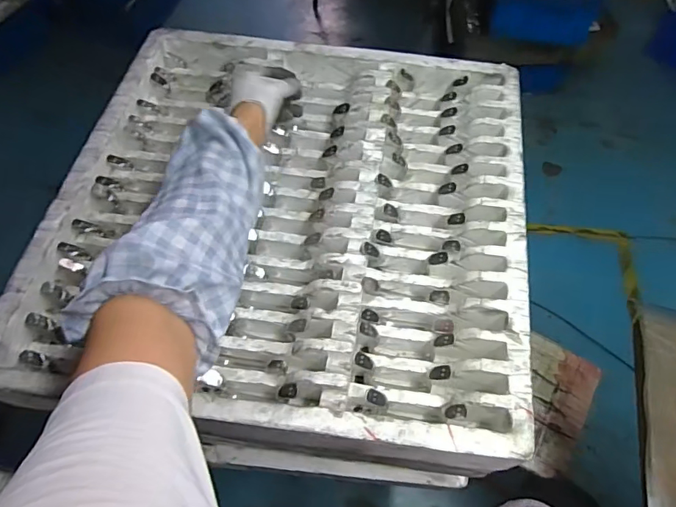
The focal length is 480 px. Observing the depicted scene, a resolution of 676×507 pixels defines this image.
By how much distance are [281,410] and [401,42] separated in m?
2.390

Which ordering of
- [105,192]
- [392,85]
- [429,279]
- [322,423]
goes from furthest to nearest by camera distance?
1. [392,85]
2. [105,192]
3. [429,279]
4. [322,423]

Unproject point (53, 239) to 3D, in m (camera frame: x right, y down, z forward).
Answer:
(-0.312, -0.014, 0.558)

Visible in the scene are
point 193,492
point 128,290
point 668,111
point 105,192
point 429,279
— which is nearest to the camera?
point 193,492

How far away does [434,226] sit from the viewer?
60.5 cm

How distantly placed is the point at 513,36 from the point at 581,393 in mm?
1414

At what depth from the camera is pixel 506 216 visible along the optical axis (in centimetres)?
55.4

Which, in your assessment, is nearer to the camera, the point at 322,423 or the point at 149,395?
the point at 149,395

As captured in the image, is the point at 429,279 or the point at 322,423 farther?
the point at 429,279

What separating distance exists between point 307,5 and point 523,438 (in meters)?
2.486

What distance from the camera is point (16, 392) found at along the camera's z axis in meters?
0.478

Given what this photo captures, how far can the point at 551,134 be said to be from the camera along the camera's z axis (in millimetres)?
1960

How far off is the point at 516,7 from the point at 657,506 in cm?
175.8

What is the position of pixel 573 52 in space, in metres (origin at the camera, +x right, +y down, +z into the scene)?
(0.894, -0.759, 1.781)

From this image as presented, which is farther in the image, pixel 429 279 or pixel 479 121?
pixel 479 121

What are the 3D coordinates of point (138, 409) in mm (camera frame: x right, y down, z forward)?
(-105, 83, 261)

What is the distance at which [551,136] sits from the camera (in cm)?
195.9

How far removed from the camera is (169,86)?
73.2 cm

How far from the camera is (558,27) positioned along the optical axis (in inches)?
69.48

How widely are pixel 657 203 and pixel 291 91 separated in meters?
1.833

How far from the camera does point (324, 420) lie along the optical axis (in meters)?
0.436

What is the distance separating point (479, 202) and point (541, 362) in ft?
2.014

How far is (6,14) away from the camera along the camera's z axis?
2125 millimetres
